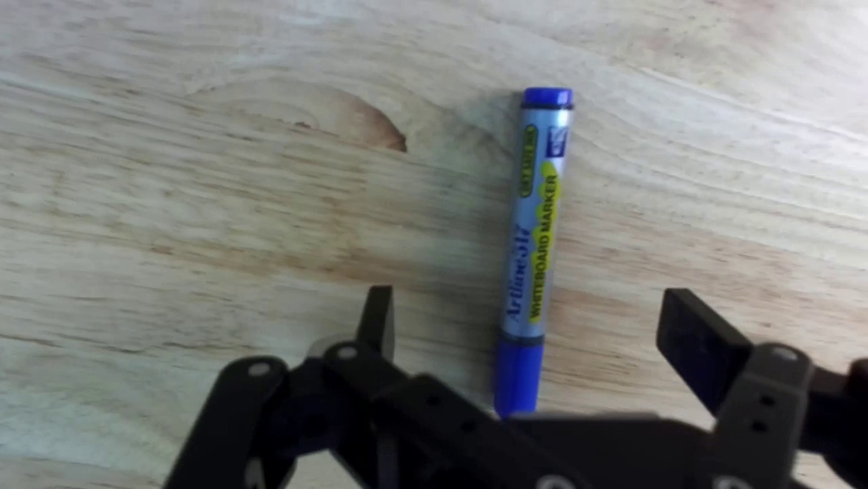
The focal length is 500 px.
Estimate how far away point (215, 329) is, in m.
0.194
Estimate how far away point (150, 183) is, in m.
0.177
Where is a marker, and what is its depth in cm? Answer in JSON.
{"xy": [546, 104], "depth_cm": 16.8}
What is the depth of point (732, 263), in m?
0.206
